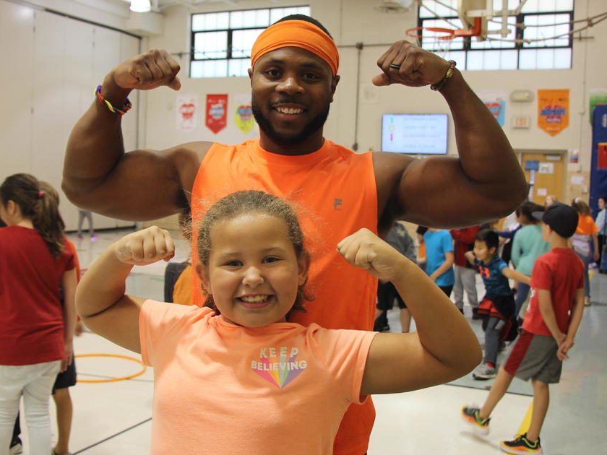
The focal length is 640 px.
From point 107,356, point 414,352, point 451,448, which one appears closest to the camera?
point 414,352

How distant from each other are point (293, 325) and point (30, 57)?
14360 millimetres

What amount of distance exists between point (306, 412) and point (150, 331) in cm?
40

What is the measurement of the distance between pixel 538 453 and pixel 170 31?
15.1 meters

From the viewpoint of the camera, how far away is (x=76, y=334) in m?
3.42

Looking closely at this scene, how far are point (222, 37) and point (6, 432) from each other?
14.3 metres

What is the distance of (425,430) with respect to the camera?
13.7ft

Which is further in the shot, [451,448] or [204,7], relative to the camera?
[204,7]

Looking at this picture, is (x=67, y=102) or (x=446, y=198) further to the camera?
(x=67, y=102)

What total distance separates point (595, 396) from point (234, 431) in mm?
4487

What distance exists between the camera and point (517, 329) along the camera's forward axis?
6515 millimetres

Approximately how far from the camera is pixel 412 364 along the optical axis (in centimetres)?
128

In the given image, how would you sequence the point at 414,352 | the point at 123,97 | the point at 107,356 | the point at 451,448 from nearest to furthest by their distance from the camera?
the point at 414,352, the point at 123,97, the point at 451,448, the point at 107,356

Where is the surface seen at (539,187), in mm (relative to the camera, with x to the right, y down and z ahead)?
(4920, -839, 13769)

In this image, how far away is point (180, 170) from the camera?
5.48 feet

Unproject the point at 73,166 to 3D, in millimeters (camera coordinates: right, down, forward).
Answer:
(-572, -152, 1553)

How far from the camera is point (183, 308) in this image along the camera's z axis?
1.47m

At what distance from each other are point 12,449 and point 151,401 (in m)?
1.18

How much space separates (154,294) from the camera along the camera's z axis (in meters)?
7.73

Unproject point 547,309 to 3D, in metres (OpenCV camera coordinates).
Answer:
(1.45, 0.49, 3.93)

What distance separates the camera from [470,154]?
148 centimetres

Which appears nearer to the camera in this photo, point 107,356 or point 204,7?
point 107,356

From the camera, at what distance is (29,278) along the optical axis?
303 centimetres
